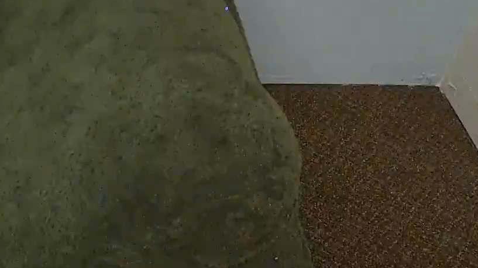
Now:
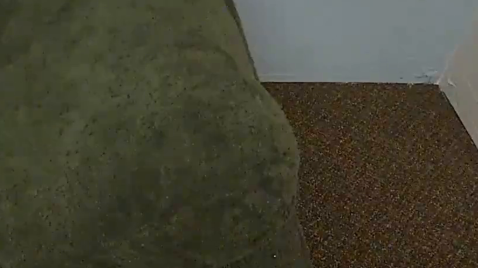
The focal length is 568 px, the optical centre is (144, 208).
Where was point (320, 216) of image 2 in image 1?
[321, 218]
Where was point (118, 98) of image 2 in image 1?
[121, 101]
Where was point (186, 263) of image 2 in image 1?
[188, 265]
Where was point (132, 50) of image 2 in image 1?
[135, 53]
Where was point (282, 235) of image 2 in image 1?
[284, 237]
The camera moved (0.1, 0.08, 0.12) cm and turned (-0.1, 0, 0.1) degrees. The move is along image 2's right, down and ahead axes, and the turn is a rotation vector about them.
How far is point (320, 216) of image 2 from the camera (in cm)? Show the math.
Match in image 1: (321, 218)
Lens distortion: small
With the camera's turn undone = (321, 218) rotated by (0.1, 0, -0.1) degrees = (321, 217)
Shift in x = 321 - 320 = 1 px, too small to triangulate
Depth ~ 122.8 cm
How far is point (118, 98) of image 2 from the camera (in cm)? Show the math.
Match in image 1: (121, 101)
Lens distortion: small
With the camera's turn undone = (121, 101) rotated by (0.1, 0, -0.1) degrees = (121, 100)
Shift in x = 121 - 118 = 3 px, too small to triangulate
Depth ~ 29.1 cm
